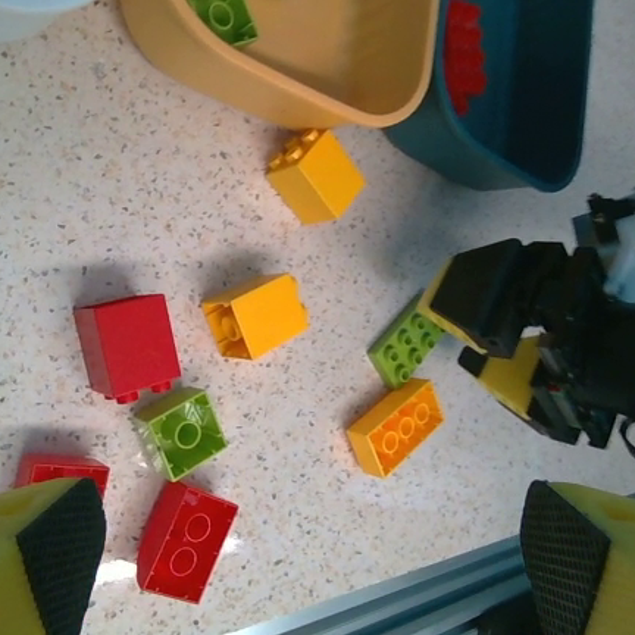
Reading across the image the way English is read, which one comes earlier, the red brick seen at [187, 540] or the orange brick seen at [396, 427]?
the red brick
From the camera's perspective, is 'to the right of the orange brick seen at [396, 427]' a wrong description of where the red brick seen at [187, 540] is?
yes
